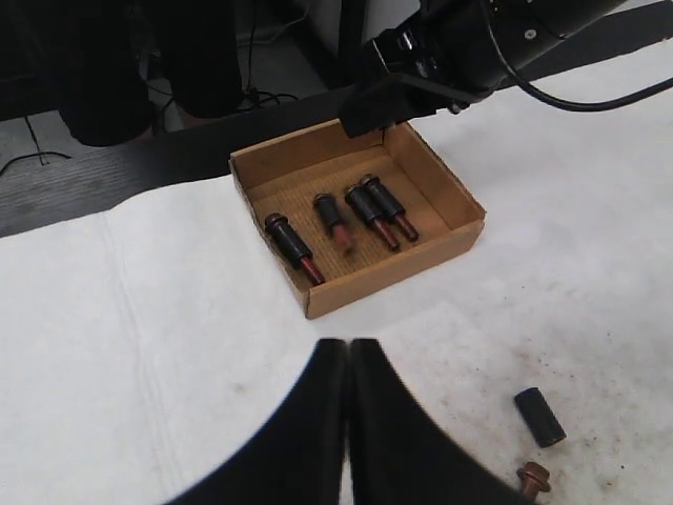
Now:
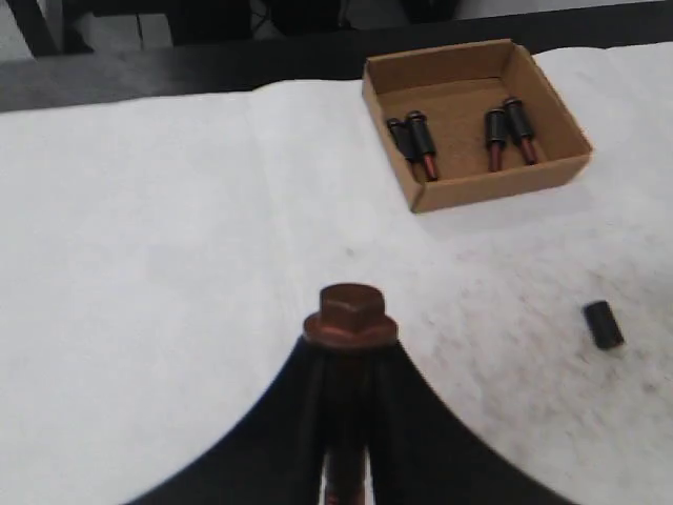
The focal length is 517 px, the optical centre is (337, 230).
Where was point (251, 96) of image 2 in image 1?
[109, 215]
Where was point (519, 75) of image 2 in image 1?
[400, 141]
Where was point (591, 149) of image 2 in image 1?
[484, 212]
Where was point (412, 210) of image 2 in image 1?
[307, 317]
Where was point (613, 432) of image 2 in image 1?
out of view
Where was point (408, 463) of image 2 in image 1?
on the gripper
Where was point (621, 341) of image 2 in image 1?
[562, 435]
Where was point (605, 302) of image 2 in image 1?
[535, 388]
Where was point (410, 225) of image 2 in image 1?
[307, 335]
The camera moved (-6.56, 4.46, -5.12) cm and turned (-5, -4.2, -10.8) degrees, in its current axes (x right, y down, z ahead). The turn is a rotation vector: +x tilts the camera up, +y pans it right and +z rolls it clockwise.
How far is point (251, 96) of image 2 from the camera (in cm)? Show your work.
Same point in image 1: (109, 215)
Lens distortion: small
With the camera's turn undone = (109, 215) rotated by (5, 4.2, 10.8) degrees = (162, 133)
Parallax in x = 162 - 251 = -89 px
Pixels from centre = 162 - 337 = -175 px
Depth = (focal length * move right - pixels from centre * move ahead) / parallax = (517 * (-6.56) - (-175) * (-5.12)) / (-89) = (-3391.52 - 896) / (-89) = -4287.52 / (-89) = 48.2 cm
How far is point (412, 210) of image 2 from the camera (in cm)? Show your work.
Same point in image 1: (307, 317)
Lens distortion: small
With the camera's turn undone = (307, 317) rotated by (5, 4.2, 10.8) degrees = (333, 268)
Parallax in x = 333 - 412 = -79 px
Pixels from centre = 333 - 337 = -4 px
Depth = (focal length * move right - pixels from centre * move ahead) / parallax = (517 * (-6.56) - (-4) * (-5.12)) / (-79) = (-3391.52 - 20.48) / (-79) = -3412 / (-79) = 43.2 cm
